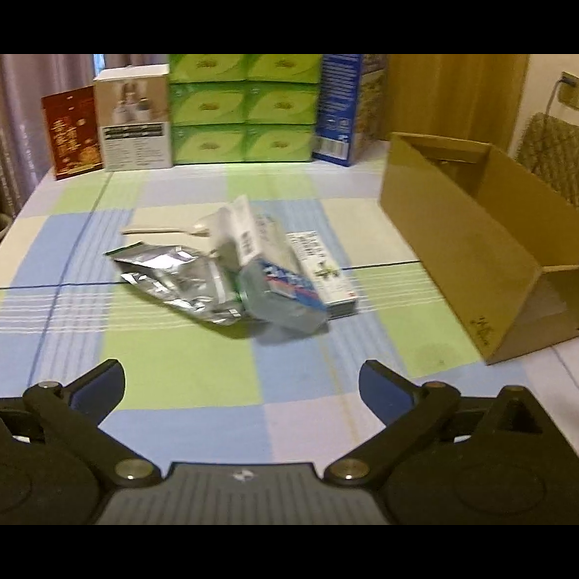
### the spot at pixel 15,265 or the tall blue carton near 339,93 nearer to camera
The spot at pixel 15,265

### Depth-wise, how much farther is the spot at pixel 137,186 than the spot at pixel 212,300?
208 mm

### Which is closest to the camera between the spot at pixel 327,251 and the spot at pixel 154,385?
The spot at pixel 154,385

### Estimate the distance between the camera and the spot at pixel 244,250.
376 mm

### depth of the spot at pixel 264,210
542 mm

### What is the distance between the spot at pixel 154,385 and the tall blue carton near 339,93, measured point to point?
578 mm

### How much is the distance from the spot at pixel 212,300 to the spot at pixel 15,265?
291 mm

